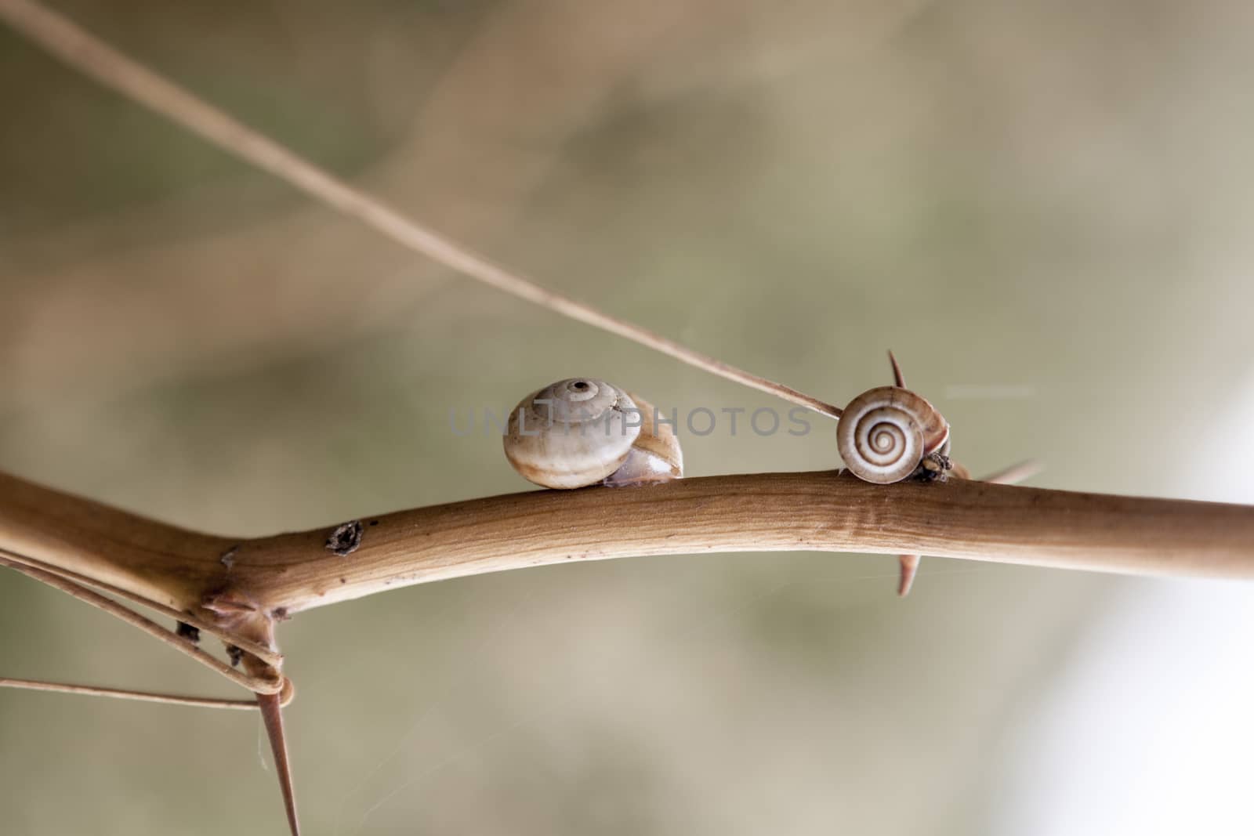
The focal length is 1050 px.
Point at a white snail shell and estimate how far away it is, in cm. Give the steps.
Position in the image: (589, 438)
Edge pixels: (505, 428), (679, 447)
Apparent size = √((679 - 505)² + (447 - 428)²) = 175 px
Physical size ≈ 1.5 cm
Depth = focal length × physical size / apparent size = 1050 × 1.5 / 175 = 9.0 cm
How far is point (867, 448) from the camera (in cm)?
7.9
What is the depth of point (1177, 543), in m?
0.07
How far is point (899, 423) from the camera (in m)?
0.08
